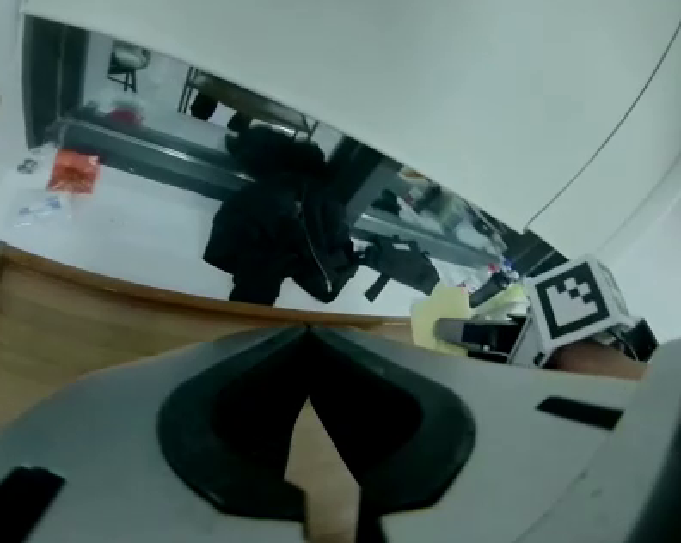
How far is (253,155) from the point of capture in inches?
29.41

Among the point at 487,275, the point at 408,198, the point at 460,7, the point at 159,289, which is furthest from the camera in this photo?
the point at 408,198

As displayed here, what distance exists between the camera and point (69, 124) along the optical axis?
0.386 m

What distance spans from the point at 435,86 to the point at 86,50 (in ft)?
3.079

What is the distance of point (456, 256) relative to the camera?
1393mm

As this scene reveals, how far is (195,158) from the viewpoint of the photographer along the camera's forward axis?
630mm

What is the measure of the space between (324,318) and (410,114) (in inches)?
18.50

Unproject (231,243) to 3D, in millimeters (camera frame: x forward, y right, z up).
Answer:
(569, -252, 59)

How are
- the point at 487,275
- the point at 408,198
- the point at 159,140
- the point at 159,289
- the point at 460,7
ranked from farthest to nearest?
the point at 408,198 → the point at 487,275 → the point at 159,140 → the point at 460,7 → the point at 159,289

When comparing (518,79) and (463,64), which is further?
(518,79)

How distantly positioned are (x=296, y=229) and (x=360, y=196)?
0.223m

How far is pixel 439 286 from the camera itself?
1.096ft

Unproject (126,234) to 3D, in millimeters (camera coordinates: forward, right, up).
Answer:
(453, -462, 56)

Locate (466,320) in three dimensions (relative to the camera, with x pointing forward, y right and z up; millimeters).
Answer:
(283, 137, -57)

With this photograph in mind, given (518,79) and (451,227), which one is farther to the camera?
(451,227)

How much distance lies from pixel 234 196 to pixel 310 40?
0.415m

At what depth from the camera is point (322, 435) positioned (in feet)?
0.816

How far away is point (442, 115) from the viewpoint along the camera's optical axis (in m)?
0.517

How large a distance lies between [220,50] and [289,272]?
1.678 feet

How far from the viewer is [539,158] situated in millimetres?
728

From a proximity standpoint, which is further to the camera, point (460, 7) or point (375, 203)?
point (375, 203)

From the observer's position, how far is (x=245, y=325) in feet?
0.825

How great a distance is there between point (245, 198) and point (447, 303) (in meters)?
0.508
